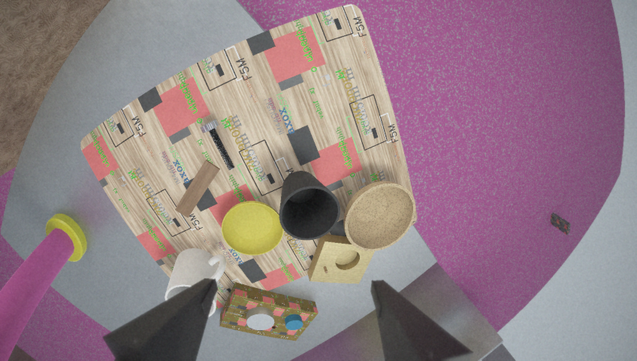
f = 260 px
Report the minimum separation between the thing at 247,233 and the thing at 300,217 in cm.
Approximately 1.3 centimeters.
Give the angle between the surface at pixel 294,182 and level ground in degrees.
Approximately 82 degrees.
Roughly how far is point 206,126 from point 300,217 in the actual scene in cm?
Approximately 16.8 centimeters.
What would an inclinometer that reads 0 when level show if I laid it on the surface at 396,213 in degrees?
Approximately 50 degrees.
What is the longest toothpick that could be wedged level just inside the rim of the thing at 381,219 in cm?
Approximately 10.6 centimeters.
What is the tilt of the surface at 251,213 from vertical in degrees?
Approximately 90 degrees.
